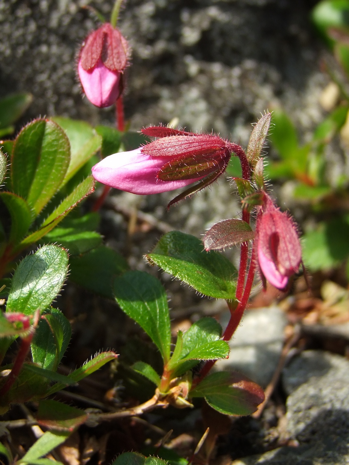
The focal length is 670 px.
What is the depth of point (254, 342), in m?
0.110
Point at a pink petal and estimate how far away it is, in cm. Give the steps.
Location: (135, 173)
Edge pixels: (94, 166), (196, 180)
Span in pixels = √((196 − 94)² + (180 − 166)²) = 103 px
True span ≈ 1.2 cm
Depth = focal length × true span / span in pixels = 670 × 1.2 / 103 = 7.8 cm
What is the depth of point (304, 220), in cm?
13.9
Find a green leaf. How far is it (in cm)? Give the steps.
Location: (39, 161)
Edge pixels: (36, 213), (46, 120)
Span in pixels = √((46 − 36)² + (213 − 120)²) = 94 px
True span ≈ 1.2 cm
Depth = focal length × true span / span in pixels = 670 × 1.2 / 94 = 8.6 cm
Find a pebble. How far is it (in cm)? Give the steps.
Location: (255, 343)
Edge pixels: (244, 374), (269, 307)
Span in pixels = √((269 − 244)² + (374 − 307)²) = 72 px
True span ≈ 1.2 cm
Depth = focal length × true span / span in pixels = 670 × 1.2 / 72 = 11.2 cm
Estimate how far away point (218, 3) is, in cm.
13.3
